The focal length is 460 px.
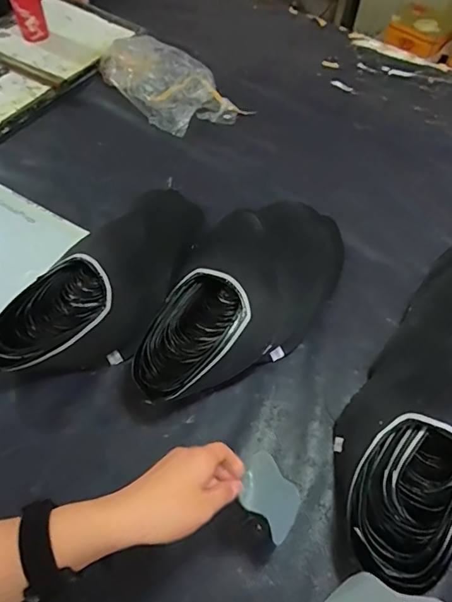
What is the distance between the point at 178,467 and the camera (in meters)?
0.379

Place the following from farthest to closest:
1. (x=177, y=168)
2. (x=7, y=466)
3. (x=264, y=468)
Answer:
1. (x=177, y=168)
2. (x=7, y=466)
3. (x=264, y=468)

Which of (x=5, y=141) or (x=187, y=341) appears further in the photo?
(x=5, y=141)

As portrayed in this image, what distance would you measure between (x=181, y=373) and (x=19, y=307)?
0.220 m

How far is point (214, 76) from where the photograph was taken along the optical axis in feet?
2.971

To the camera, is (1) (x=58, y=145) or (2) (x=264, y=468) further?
(1) (x=58, y=145)

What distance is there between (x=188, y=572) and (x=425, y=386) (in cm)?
30.9

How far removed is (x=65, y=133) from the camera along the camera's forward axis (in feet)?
2.826

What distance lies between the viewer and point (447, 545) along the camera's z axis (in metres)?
0.428

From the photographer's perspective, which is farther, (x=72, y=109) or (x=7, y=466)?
(x=72, y=109)

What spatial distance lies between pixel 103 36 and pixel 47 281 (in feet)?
2.372

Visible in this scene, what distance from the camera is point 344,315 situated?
25.90 inches

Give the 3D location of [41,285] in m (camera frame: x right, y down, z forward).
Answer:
(-0.234, -0.020, 0.585)

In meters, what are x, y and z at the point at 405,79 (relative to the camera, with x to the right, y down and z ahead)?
(0.385, -0.474, 0.991)

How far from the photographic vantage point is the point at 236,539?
491 millimetres

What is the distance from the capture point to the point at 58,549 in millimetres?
332

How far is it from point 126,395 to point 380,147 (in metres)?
0.678

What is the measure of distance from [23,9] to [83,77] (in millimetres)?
173

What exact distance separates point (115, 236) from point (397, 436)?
1.342 ft

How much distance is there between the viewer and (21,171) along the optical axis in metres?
0.816

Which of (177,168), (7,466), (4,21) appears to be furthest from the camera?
(4,21)

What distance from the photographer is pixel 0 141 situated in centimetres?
83.6

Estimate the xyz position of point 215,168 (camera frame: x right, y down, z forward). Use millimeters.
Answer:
(-19, -238, 829)
